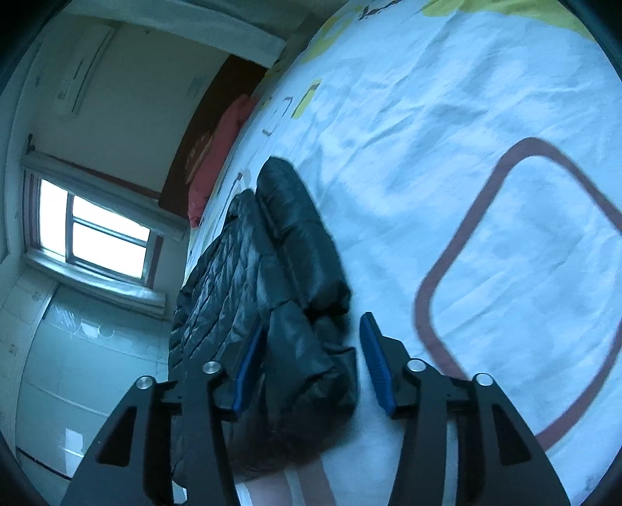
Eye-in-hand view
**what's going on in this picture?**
a gripper is reaching over a bed toward a dark quilted, puffy item, with a bright window and a tiled floor off to the side.

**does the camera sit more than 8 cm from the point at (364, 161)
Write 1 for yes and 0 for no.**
1

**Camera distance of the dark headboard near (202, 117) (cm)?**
137.5 cm

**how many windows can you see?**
just one

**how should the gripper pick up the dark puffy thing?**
pinch a thick fold of the fabric and lift it slowly so it doesn't slip out.

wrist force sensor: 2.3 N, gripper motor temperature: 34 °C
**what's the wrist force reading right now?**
the wrist force sensor reads 2.3 N.

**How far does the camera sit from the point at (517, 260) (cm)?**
6.0 cm

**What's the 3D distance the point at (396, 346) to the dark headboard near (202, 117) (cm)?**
187.7 cm

